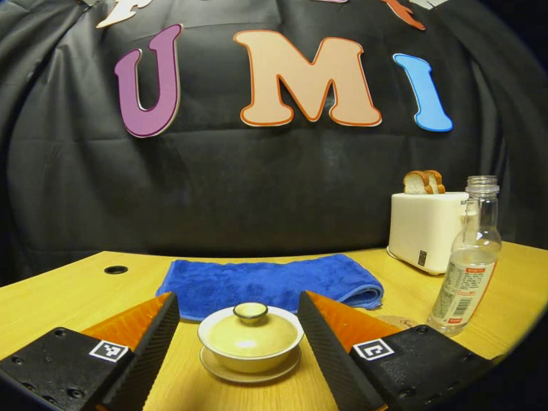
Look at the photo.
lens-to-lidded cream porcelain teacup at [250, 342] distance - 14 centimeters.
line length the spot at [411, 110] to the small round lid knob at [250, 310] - 65 centimeters.
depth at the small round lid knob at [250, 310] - 16 centimeters.
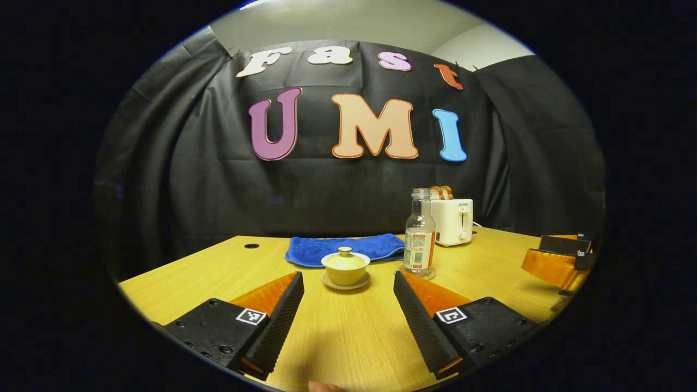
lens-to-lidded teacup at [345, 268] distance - 26 centimeters.
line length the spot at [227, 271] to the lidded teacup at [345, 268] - 26 centimeters.
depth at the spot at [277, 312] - 8 centimeters.
